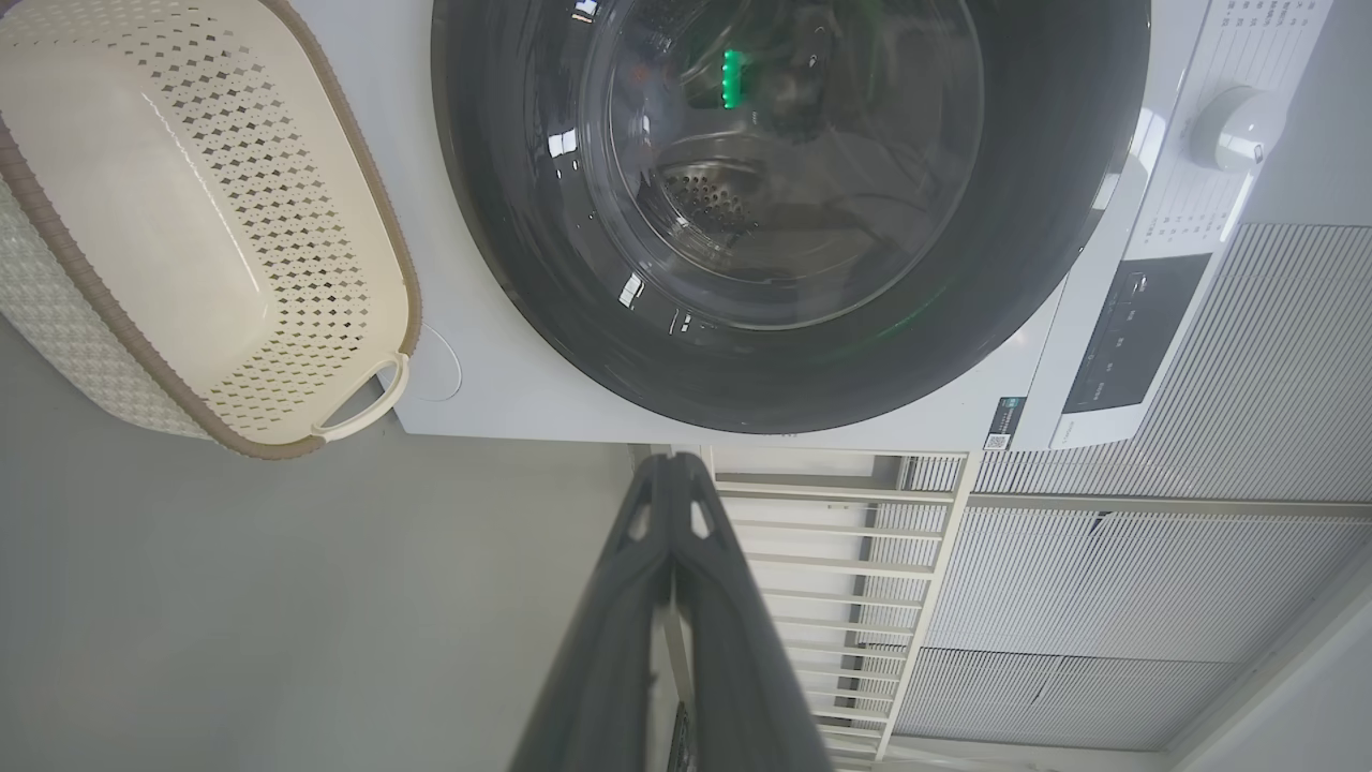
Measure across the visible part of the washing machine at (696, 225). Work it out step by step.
Real size ≈ 64.5 cm
Edges: (402, 225), (1234, 225)
Size in pixels = 1234 - 402 = 832 px
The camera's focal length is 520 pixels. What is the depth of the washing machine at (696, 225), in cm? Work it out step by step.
Distance from the camera = focal length · real size / size in pixels = 520 · 64.5 / 832 = 40.3 cm
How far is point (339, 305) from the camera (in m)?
0.447
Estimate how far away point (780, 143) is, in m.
0.404
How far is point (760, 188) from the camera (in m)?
0.423
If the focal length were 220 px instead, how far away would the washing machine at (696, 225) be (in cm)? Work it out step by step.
Distance from the camera = focal length · real size / size in pixels = 220 · 64.5 / 832 = 17.1 cm
